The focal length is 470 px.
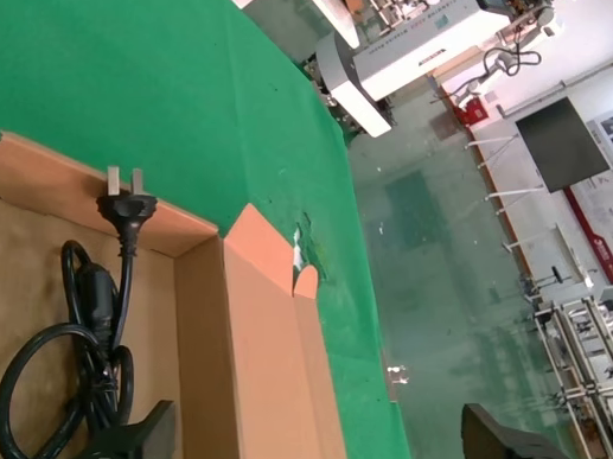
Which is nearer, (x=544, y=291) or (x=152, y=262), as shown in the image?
(x=152, y=262)

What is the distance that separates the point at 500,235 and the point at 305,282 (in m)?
6.804

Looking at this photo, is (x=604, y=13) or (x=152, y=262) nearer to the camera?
(x=152, y=262)

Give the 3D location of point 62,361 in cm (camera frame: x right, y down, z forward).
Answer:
(-14.8, 8.0, 27.6)

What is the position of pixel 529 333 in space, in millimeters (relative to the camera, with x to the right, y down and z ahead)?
(2790, 1308, 5882)

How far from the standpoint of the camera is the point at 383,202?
3.774 meters

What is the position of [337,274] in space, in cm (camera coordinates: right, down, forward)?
(4.2, 6.3, 65.2)

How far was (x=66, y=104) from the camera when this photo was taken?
14.18 inches

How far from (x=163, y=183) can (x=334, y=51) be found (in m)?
2.658

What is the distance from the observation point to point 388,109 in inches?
132.30

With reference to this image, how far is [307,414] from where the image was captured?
1.494ft

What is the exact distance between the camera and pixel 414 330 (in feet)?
10.623

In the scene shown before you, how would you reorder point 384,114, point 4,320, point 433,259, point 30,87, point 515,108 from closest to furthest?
point 4,320 < point 30,87 < point 384,114 < point 433,259 < point 515,108

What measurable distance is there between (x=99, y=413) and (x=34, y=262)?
0.339 ft

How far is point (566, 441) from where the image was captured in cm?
528.6

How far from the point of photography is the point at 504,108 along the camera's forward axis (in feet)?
23.566

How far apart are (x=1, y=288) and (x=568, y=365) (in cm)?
662.2

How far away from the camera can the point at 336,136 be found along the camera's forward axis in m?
0.875

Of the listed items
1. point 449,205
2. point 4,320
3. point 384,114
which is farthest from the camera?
point 449,205

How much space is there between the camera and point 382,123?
3.164 meters

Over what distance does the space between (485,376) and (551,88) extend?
4.877 m

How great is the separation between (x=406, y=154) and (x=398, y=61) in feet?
7.057
